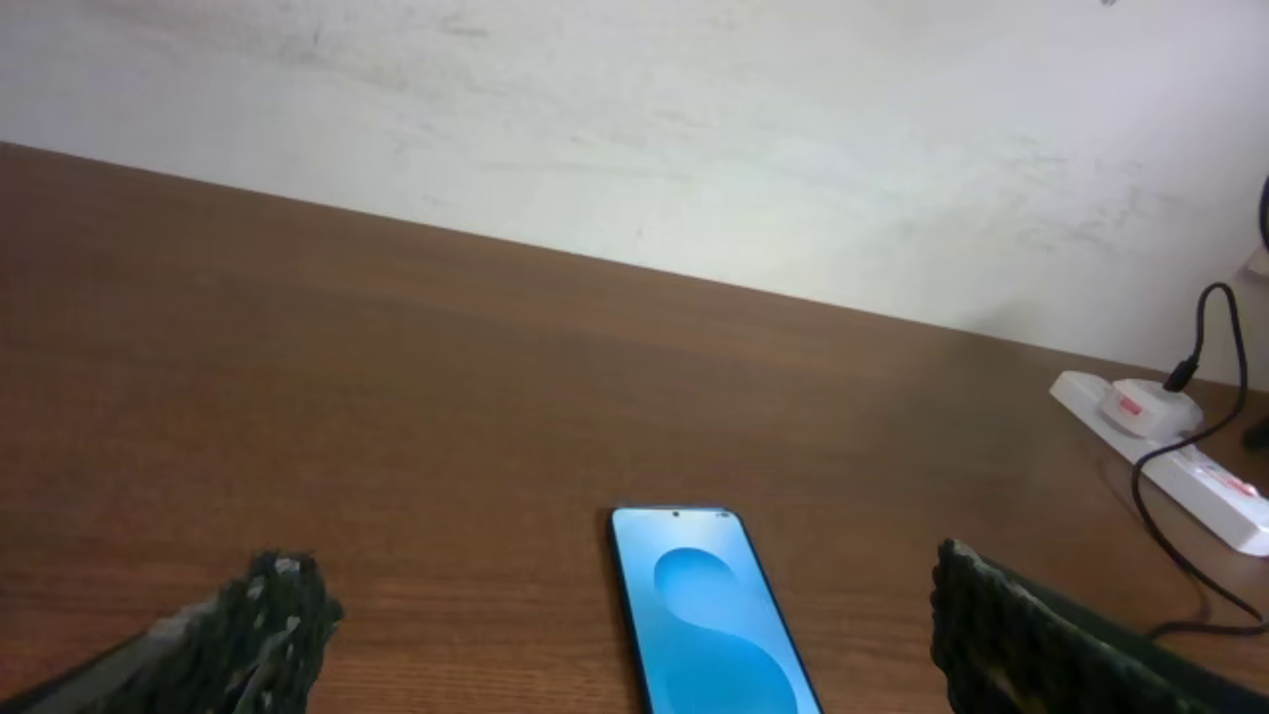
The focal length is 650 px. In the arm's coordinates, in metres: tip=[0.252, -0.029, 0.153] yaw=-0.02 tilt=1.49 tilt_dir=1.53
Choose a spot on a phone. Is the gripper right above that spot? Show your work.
Phone: pixel (716, 653)
Spot straight below the gripper: below the image
Offset right in the image ≈ 0.081 m
Offset up in the image ≈ 0.110 m
Image right, in the arm's axes = (cos(yaw), sin(yaw)) = (cos(-0.02), sin(-0.02)) = (1.000, -0.020)
Image up, in the arm's axes = (-sin(yaw), cos(yaw)) = (0.020, 1.000)
Move = offset right × image right + offset up × image up = 0.081 × (1.000, -0.020) + 0.110 × (0.020, 1.000) = (0.083, 0.108) m
Target = tip + move = (0.252, -0.029) + (0.083, 0.108) = (0.335, 0.079) m
Length of the move = √(0.083² + 0.108²) = 0.136 m
Lined up (within 0.02 m)? 0.136 ≥ 0.02, so no
